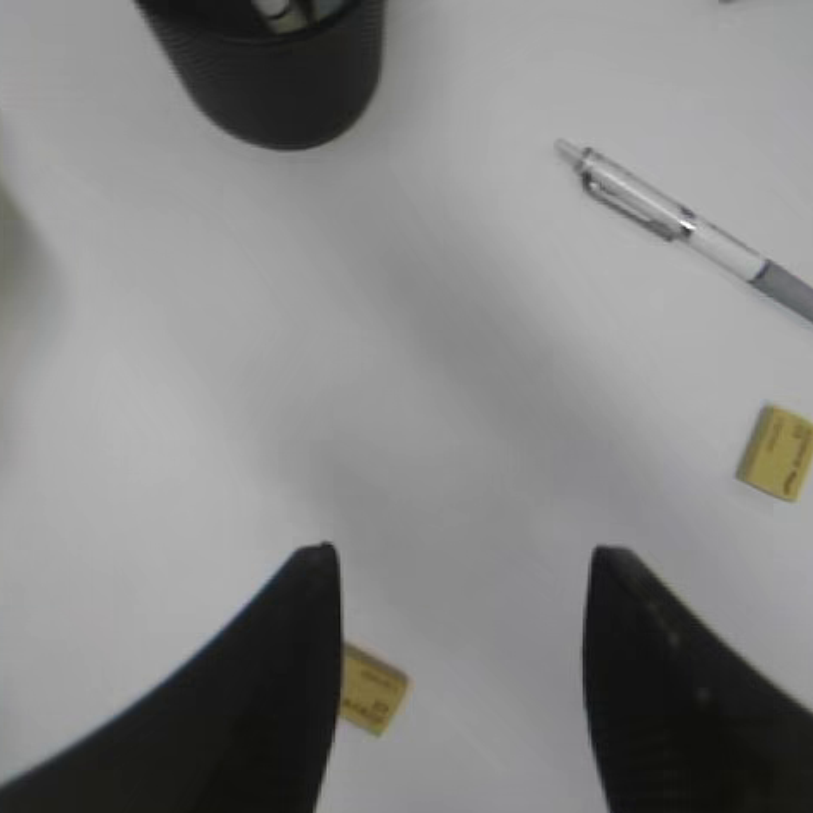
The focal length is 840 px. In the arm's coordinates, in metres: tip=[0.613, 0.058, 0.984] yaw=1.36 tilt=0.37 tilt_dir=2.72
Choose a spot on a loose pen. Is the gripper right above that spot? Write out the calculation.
Loose pen: pixel (717, 250)
Going straight down, the gripper lands at: (410, 471)
Offset right in the picture ≈ 0.121 m
Offset up in the picture ≈ 0.087 m
Picture right, in the arm's axes = (cos(yaw), sin(yaw)) = (cos(1.36), sin(1.36)) = (0.209, 0.978)
Picture up, in the arm's axes = (-sin(yaw), cos(yaw)) = (-0.978, 0.209)
Move = offset right · picture right + offset up · picture up = 0.121 · (0.209, 0.978) + 0.087 · (-0.978, 0.209) = (-0.060, 0.137) m
Target = tip + move = (0.613, 0.058) + (-0.060, 0.137) = (0.553, 0.195) m
Distance to move = √((-0.060)² + 0.137²) = 0.150 m
Lined up (within 0.02 m)? 0.150 ≥ 0.02, so no
